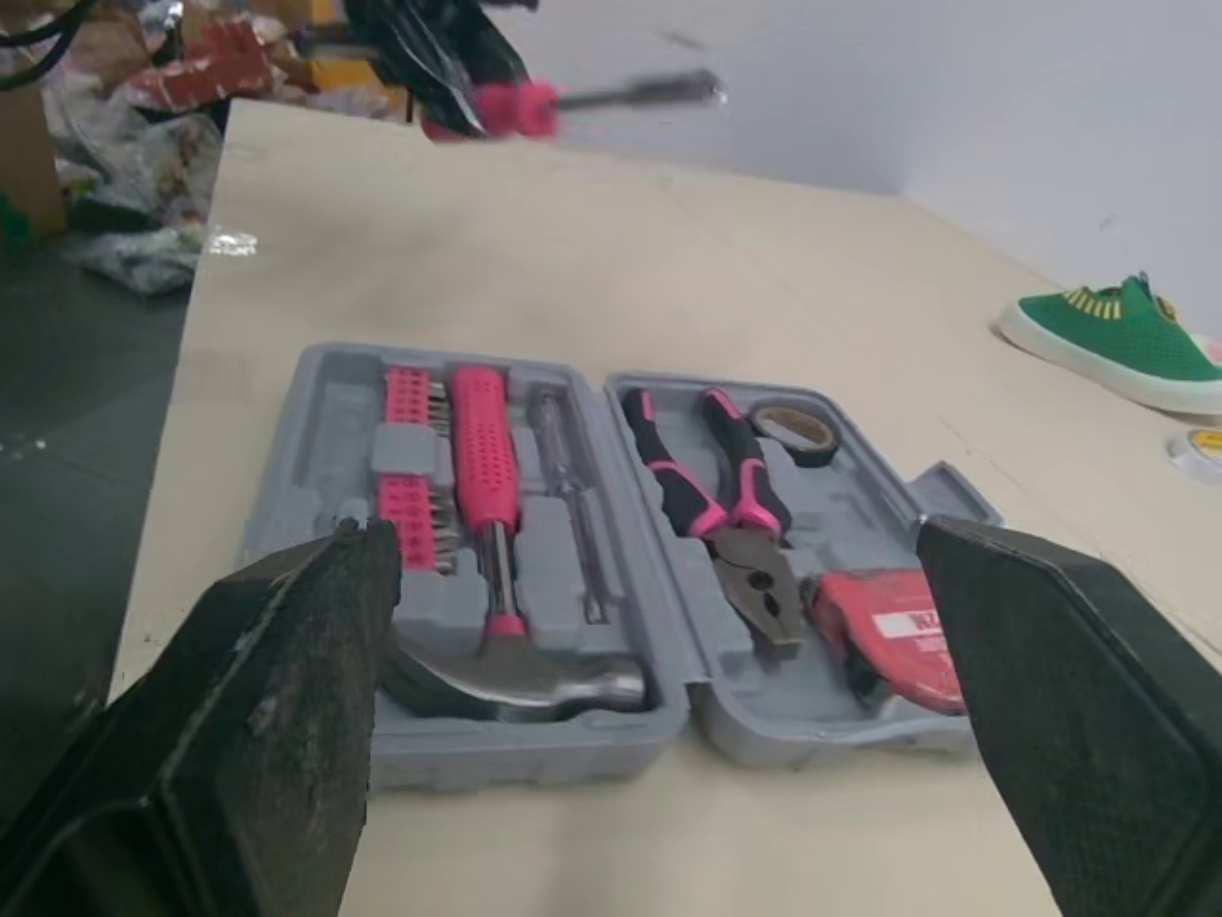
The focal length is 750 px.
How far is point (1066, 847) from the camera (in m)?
0.069
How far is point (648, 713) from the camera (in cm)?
19.4
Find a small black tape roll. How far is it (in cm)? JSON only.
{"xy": [808, 438], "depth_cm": 35.7}
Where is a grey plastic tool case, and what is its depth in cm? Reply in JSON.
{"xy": [774, 715], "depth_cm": 21.6}
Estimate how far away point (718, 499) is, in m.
0.290
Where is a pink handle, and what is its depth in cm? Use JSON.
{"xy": [485, 469], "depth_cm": 26.5}
